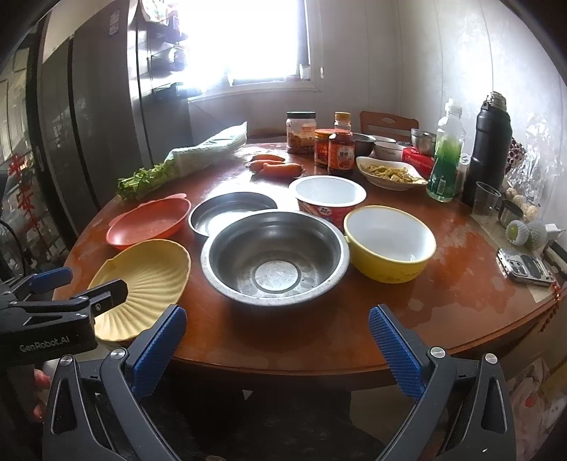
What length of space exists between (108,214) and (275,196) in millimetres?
400

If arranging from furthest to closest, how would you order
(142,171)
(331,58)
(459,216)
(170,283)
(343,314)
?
1. (331,58)
2. (142,171)
3. (459,216)
4. (170,283)
5. (343,314)

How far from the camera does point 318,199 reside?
1.160ft

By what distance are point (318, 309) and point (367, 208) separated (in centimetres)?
14.6

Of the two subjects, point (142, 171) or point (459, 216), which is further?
point (142, 171)

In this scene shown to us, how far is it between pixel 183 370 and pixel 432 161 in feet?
2.05

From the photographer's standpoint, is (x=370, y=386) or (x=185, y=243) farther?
(x=185, y=243)

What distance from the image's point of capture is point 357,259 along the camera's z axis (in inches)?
8.59

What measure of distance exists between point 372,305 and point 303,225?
12.5cm

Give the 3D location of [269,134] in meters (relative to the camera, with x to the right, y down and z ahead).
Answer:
(-0.069, -0.722, 1.345)

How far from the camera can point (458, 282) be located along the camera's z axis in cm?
21.0

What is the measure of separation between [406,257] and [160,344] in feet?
0.89

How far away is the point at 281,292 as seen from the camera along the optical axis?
222 mm

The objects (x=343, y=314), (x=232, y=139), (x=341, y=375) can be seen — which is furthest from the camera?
(x=232, y=139)

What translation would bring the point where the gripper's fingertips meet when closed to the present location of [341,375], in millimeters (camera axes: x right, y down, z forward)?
(49, 73, 21)

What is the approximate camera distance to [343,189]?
33.0cm

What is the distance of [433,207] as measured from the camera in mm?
365

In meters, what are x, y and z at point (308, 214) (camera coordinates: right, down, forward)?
(0.035, -0.034, 0.263)

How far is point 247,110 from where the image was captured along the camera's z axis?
4.249 feet

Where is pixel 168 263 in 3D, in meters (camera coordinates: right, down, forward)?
(-0.139, 0.027, 0.246)

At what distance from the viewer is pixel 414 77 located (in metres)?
0.92

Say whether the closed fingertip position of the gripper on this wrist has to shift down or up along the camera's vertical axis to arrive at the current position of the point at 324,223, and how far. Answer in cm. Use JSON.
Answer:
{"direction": "up", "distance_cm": 5.8}

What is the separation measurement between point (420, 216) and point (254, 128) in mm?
1342

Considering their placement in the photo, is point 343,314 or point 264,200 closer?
point 343,314

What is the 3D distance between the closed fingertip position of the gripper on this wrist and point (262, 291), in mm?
96

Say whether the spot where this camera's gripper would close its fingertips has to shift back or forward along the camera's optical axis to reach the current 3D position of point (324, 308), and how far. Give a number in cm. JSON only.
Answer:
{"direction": "forward", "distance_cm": 7.5}

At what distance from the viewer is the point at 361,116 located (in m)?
1.12
